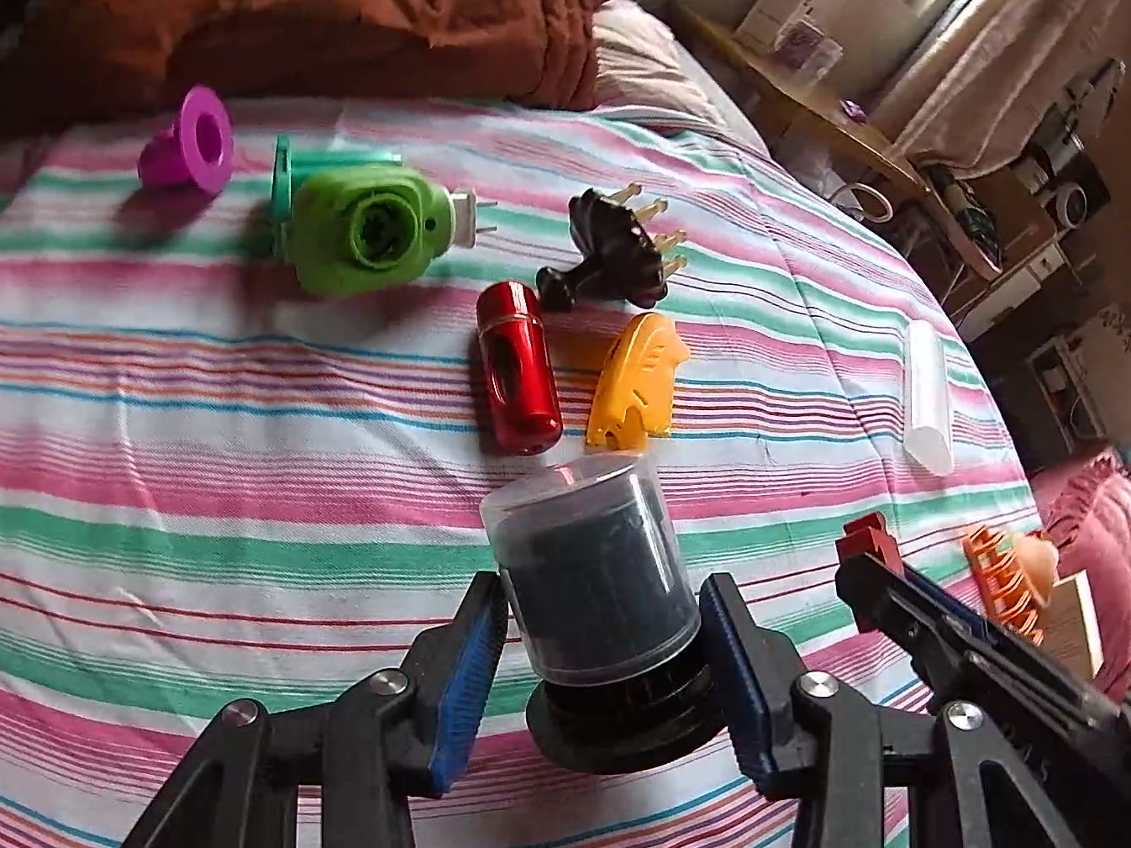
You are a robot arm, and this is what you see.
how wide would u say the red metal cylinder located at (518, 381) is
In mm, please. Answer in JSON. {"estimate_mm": 26}
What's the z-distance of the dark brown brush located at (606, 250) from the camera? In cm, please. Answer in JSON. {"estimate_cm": 21.8}
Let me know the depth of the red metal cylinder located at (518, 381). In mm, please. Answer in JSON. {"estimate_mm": 182}
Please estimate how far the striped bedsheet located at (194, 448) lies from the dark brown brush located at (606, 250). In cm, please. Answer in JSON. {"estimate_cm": 18.4}
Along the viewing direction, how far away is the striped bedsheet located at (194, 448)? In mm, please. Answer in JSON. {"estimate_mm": 134}
